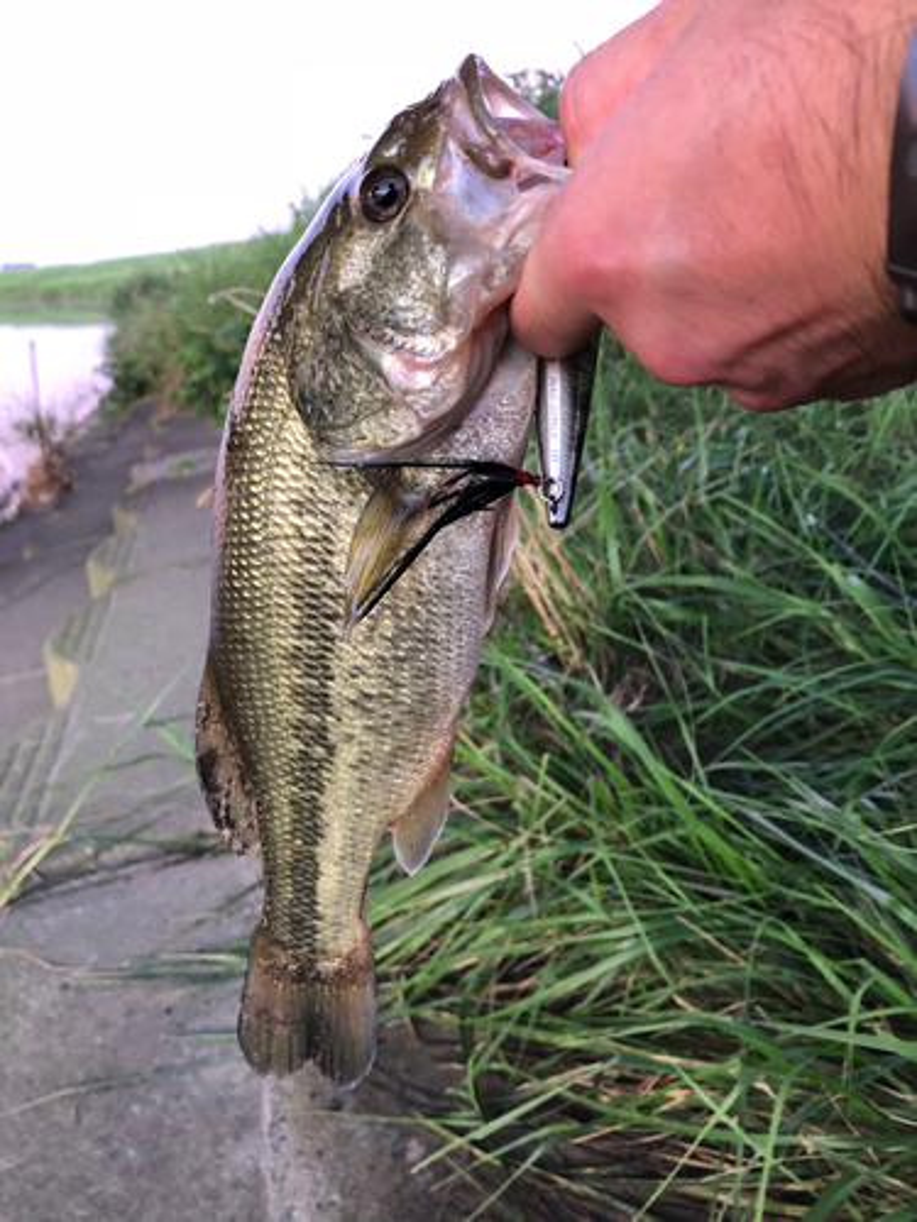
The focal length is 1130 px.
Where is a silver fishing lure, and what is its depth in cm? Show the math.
Position in the image: (563, 428)
Opposite edges: (553, 529), (575, 353)
Span in pixels = sqrt((575 - 553)^2 + (529 - 353)^2) = 177 px
Real span: about 4.9 cm
Distance from the camera = focal length * real span / span in pixels = 1130 * 4.9 / 177 = 31.3 cm
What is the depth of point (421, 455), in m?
0.335
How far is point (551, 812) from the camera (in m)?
0.482
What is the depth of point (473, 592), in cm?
36.4
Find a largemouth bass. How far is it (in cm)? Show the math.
Position in the image: (346, 519)
Opposite edges: (272, 1069), (470, 57)
Span in pixels = sqrt((470 - 272)^2 + (1069 - 57)^2) = 1031 px
Real span: about 31.5 cm
Distance from the camera = focal length * real span / span in pixels = 1130 * 31.5 / 1031 = 34.5 cm
